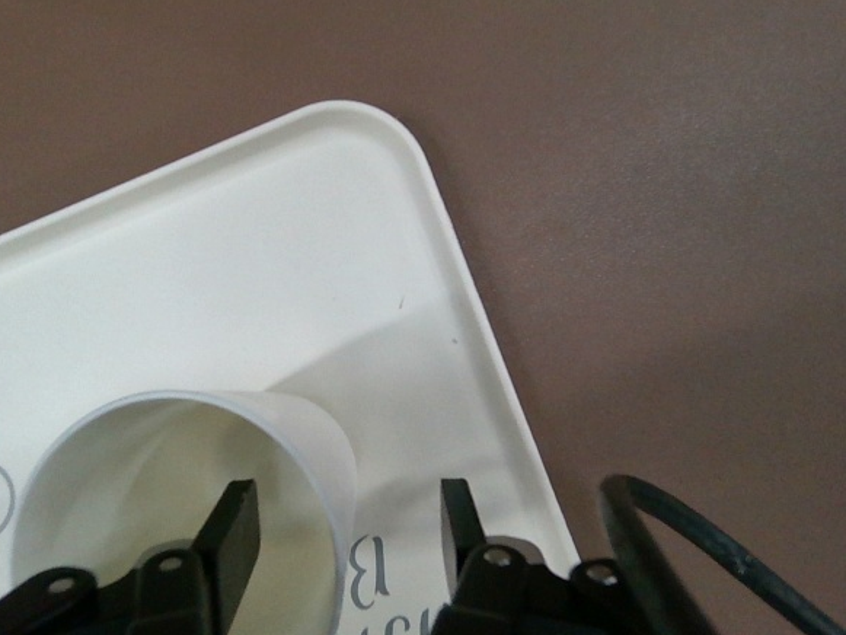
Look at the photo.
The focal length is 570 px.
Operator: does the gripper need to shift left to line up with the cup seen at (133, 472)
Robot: yep
